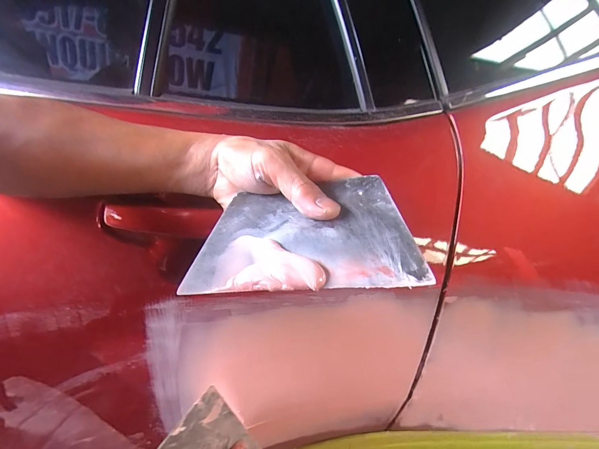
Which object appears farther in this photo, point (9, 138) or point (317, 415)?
point (317, 415)

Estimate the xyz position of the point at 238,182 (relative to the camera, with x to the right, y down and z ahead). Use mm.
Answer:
(-45, -32, 229)

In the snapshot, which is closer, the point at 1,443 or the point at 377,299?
the point at 377,299

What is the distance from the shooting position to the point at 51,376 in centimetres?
30.4

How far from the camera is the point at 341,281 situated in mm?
167

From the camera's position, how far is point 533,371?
32.1 centimetres

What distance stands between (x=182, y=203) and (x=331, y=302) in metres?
0.171

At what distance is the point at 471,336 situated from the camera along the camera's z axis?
12.34 inches

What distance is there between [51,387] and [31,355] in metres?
0.038

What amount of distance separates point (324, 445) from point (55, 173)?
376mm

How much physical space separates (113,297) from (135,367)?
74mm

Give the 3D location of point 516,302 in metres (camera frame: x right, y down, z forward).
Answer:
(0.223, 0.080, 0.314)

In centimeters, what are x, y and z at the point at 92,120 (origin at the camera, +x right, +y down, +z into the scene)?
(-16.7, -8.4, 24.6)

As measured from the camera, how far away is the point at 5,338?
291 mm

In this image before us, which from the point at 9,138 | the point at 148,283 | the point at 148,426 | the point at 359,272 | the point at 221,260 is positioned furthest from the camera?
the point at 148,426

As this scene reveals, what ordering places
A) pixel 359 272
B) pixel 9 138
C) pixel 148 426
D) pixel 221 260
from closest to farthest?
1. pixel 359 272
2. pixel 221 260
3. pixel 9 138
4. pixel 148 426

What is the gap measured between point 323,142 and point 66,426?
40.6 cm

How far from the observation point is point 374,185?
0.218m

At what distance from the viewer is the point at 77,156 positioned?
233mm

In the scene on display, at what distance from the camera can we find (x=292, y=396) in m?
0.308

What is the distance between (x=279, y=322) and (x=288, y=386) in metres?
0.066

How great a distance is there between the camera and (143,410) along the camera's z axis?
0.317m
